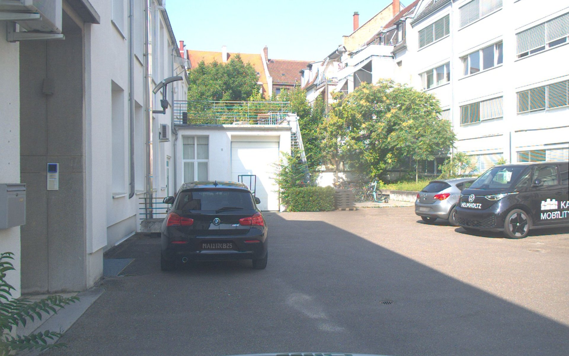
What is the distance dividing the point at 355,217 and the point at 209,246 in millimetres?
11974

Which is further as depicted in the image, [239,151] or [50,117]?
[239,151]

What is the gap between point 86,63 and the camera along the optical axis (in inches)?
252

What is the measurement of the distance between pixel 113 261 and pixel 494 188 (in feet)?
31.1

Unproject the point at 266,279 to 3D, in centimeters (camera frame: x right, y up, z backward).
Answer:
(-36, -156, -746)

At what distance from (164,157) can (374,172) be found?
1603cm

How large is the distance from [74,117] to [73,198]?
1008 millimetres

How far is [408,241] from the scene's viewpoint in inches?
451

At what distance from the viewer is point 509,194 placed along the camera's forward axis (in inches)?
484

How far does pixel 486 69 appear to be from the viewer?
94.8 feet

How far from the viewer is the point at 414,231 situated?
13.7 metres

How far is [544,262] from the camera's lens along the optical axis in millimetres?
8764

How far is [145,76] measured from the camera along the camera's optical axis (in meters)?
14.7

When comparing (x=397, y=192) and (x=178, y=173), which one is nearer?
(x=178, y=173)

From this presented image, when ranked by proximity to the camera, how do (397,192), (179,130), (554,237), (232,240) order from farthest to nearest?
(397,192)
(179,130)
(554,237)
(232,240)

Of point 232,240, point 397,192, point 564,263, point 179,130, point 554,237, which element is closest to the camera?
point 232,240

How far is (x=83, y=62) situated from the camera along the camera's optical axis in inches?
247

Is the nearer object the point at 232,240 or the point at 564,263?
the point at 232,240

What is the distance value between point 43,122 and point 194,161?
17.5 meters

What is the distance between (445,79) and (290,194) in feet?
55.9

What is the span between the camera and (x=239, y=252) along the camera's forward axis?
24.5 feet

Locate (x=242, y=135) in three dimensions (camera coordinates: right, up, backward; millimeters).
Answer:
(-2362, 1889, -24059)

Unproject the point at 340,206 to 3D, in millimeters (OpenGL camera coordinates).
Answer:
(2415, -1406, -22586)
